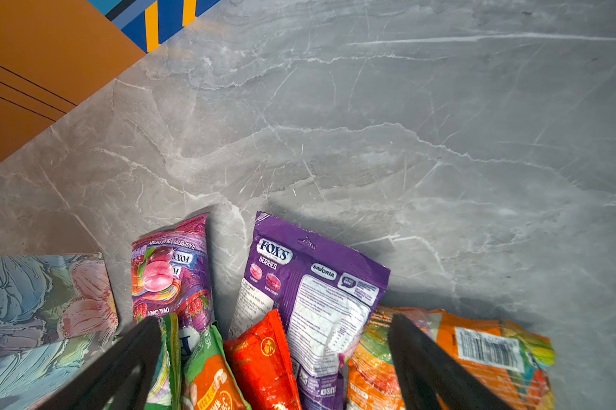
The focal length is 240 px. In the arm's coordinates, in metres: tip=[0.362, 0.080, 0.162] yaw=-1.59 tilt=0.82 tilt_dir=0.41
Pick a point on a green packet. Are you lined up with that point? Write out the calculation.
Green packet: at (212, 391)
Where the gripper would land, going straight down: (326, 293)
Offset right in the image ≈ -0.096 m
Offset up in the image ≈ -0.073 m
Image right, in the arm's axes = (cos(yaw), sin(yaw)) = (cos(-1.59), sin(-1.59)) = (-0.019, -1.000)
Image up, in the arm's axes = (-sin(yaw), cos(yaw)) = (1.000, -0.019)
Move = offset right × image right + offset up × image up = -0.096 × (-0.019, -1.000) + (-0.073) × (1.000, -0.019) = (-0.071, 0.097) m
Target = tip + move = (0.362, 0.080) + (-0.071, 0.097) = (0.291, 0.177) m
Distance to move = √((-0.071)² + 0.097²) = 0.120 m
Lined up (within 0.02 m)? 0.120 ≥ 0.02, so no
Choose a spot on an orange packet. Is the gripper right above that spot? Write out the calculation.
Orange packet: at (258, 355)
Where the gripper would land, going straight down: (326, 293)
Offset right in the image ≈ -0.056 m
Offset up in the image ≈ -0.045 m
Image right, in the arm's axes = (cos(yaw), sin(yaw)) = (cos(-1.59), sin(-1.59)) = (-0.019, -1.000)
Image up, in the arm's axes = (-sin(yaw), cos(yaw)) = (1.000, -0.019)
Move = offset right × image right + offset up × image up = -0.056 × (-0.019, -1.000) + (-0.045) × (1.000, -0.019) = (-0.044, 0.057) m
Target = tip + move = (0.362, 0.080) + (-0.044, 0.057) = (0.318, 0.137) m
Distance to move = √((-0.044)² + 0.057²) = 0.072 m
Lined up (within 0.02 m)? 0.072 ≥ 0.02, so no
